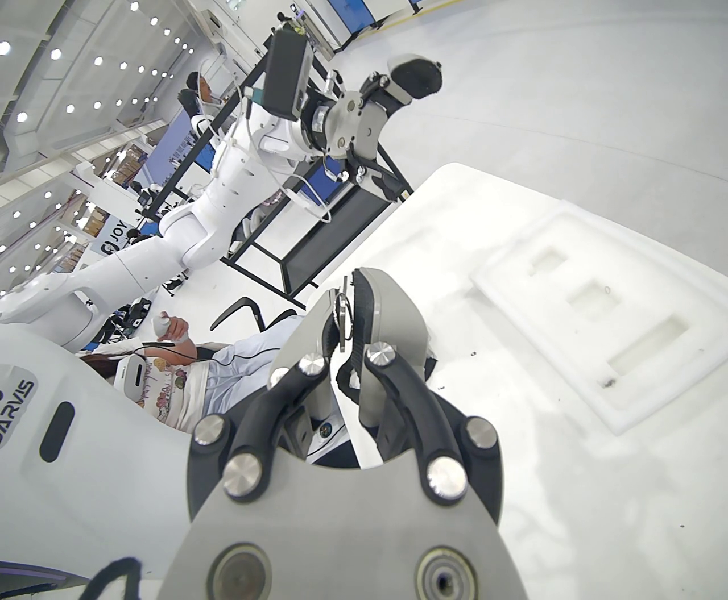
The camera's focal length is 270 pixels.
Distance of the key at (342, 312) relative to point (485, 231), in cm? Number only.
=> 54.9
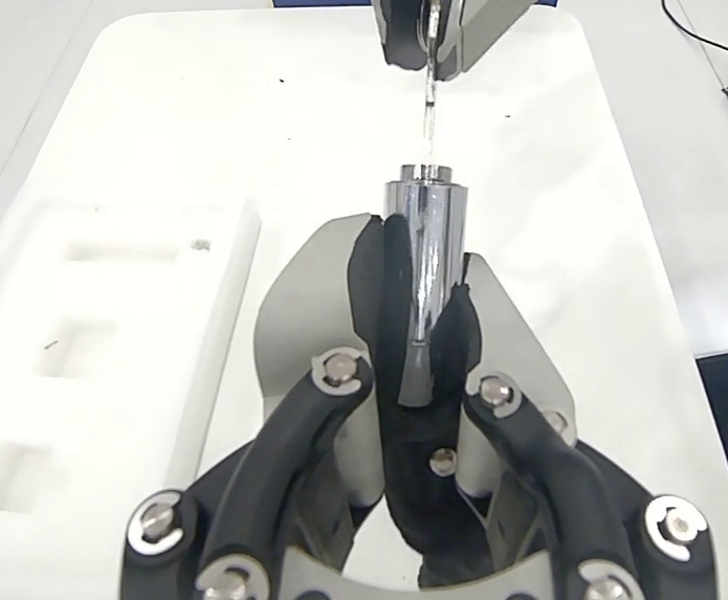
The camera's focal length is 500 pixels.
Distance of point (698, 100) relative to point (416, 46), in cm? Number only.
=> 163.7
